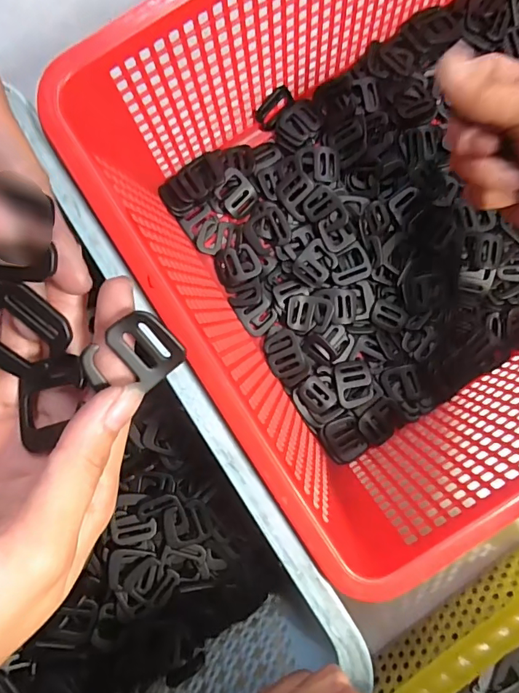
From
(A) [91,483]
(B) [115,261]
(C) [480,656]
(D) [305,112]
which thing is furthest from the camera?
(D) [305,112]

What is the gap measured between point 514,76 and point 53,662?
444 mm

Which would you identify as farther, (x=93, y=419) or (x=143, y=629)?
(x=143, y=629)

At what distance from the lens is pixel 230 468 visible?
0.764ft

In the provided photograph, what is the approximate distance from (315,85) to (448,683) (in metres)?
0.393

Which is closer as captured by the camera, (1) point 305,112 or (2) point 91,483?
(2) point 91,483

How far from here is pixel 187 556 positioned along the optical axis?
318 mm

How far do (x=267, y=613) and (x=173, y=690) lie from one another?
0.249ft

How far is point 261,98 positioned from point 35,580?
309 mm

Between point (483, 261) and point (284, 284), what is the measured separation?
142 mm

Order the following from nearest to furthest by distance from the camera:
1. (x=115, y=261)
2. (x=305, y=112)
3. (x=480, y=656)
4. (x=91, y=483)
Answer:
(x=91, y=483) → (x=115, y=261) → (x=480, y=656) → (x=305, y=112)

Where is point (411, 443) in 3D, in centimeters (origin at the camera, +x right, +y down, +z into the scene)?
(10.3, 6.6, 31.7)

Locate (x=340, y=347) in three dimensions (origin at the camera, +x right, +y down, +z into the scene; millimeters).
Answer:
(60, 1, 346)

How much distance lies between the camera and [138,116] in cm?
27.4

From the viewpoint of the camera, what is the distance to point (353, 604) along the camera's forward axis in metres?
0.362

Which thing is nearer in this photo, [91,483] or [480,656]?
[91,483]

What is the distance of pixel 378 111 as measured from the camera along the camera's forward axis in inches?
13.32

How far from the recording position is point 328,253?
0.335m

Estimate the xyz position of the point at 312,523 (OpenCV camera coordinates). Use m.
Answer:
(0.026, 0.085, 0.225)

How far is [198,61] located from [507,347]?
27.8cm

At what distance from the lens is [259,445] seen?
0.223 m

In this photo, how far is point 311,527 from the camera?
0.739ft

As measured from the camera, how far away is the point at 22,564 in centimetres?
12.6
